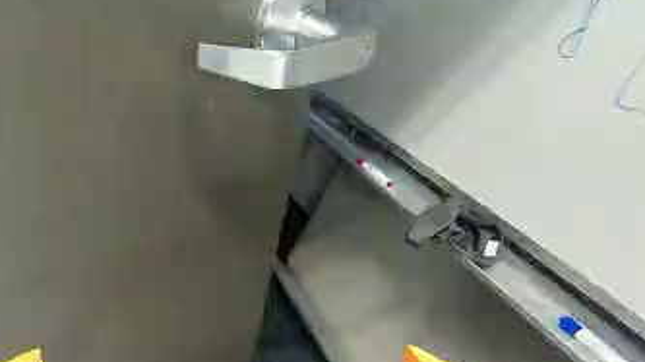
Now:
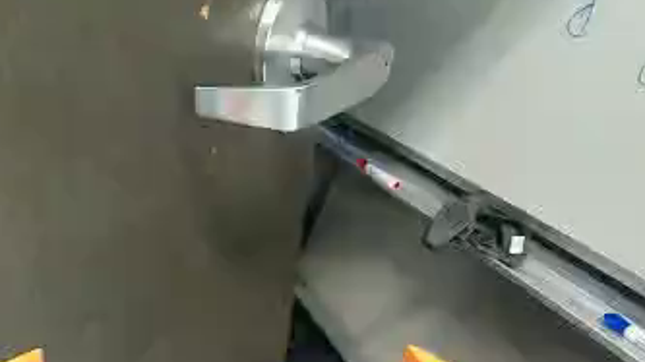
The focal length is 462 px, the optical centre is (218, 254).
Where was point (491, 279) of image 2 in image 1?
[464, 279]
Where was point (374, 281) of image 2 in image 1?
[360, 279]
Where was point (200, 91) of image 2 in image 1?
[202, 47]
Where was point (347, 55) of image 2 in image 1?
[335, 33]
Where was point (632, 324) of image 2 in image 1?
[583, 327]
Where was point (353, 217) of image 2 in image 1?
[346, 216]
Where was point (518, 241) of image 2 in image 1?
[493, 245]
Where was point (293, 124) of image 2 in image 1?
[278, 84]
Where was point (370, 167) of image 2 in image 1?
[367, 166]
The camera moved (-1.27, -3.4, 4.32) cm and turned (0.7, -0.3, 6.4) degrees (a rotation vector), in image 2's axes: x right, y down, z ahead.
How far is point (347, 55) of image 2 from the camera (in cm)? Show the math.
In image 1: (335, 33)
Lens distortion: small
Corrected for the turn = (335, 33) rotated by (-0.7, 0.3, -6.4) degrees = (312, 28)
Shift in x = 312 - 347 = -35 px
Pixels from centre = 312 - 218 = 94 px
Depth = (focal length * move right - pixels from centre * move ahead) / shift = (462 * (-1.27) - 94 * 4.32) / (-35) = (-586.74 - 406.08) / (-35) = -992.82 / (-35) = 28.4 cm
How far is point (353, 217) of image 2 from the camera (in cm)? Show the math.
In image 1: (346, 216)
Lens distortion: small
Corrected for the turn = (346, 216) rotated by (-0.7, 0.3, -6.4) degrees = (344, 207)
Shift in y = 207 - 217 = -10 px
Pixels from centre = 207 - 254 = -47 px
Depth = (focal length * move down - pixels from centre * move ahead) / shift = (462 * (-3.4) - (-47) * 4.32) / (-10) = (-1570.8 - (-203.04)) / (-10) = -1367.76 / (-10) = 136.8 cm
